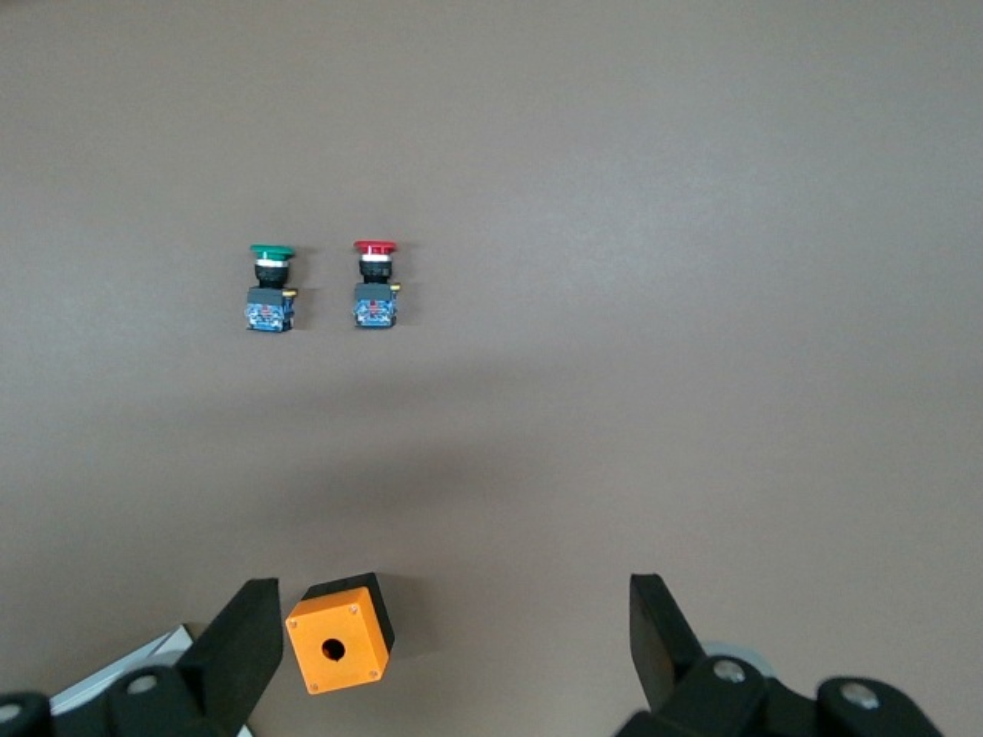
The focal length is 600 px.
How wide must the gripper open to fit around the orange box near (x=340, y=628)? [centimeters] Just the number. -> 9.1
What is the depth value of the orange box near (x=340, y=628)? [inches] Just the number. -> 21.3
